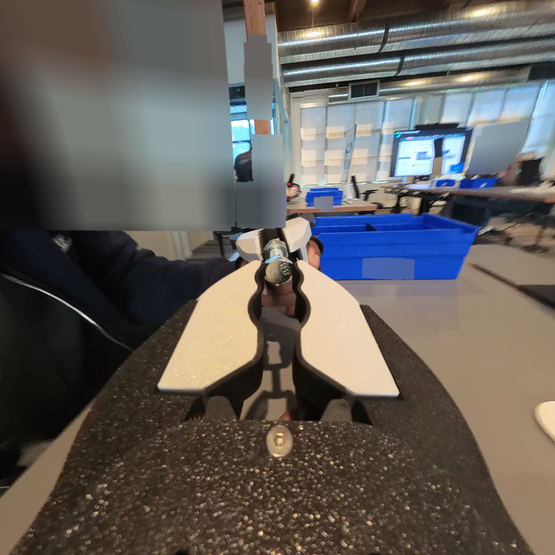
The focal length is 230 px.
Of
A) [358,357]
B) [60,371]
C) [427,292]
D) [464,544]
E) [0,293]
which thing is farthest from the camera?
[427,292]

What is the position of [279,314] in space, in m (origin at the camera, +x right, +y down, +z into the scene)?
(0.003, 0.061, 0.379)

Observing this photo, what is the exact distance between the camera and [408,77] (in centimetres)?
494.3

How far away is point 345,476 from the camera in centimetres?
4.5

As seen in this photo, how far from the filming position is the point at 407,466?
47mm

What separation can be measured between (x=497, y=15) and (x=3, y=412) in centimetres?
579.8

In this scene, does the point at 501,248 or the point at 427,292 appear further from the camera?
the point at 501,248

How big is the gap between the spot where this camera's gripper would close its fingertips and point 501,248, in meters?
0.771

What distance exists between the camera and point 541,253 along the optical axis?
8.969ft

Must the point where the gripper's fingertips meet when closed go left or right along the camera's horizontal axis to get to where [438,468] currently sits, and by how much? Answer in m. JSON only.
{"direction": "right", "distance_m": 0.034}

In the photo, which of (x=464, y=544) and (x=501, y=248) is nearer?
(x=464, y=544)

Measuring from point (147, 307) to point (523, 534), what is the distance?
1.415ft

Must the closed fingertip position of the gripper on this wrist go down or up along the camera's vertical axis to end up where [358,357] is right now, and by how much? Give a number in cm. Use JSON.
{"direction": "down", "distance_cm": 3.3}

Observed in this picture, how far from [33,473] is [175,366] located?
0.230 meters

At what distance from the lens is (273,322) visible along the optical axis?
0.357 m

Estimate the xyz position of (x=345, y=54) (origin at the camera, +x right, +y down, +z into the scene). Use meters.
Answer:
(1.092, -3.593, 3.752)

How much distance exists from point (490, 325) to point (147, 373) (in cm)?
41.5

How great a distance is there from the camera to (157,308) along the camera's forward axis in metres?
0.371

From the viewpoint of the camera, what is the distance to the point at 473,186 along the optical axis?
2694mm

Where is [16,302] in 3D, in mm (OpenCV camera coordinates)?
(-247, 23, 220)

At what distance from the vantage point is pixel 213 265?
14.98 inches

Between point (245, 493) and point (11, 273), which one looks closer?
point (245, 493)

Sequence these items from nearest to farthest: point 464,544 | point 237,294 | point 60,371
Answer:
point 464,544, point 237,294, point 60,371

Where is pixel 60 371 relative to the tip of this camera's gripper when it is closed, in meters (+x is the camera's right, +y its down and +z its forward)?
(-0.223, 0.105, 0.095)

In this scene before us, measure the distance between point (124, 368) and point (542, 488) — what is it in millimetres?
261

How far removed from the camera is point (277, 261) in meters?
0.136

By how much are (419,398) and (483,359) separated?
0.931ft
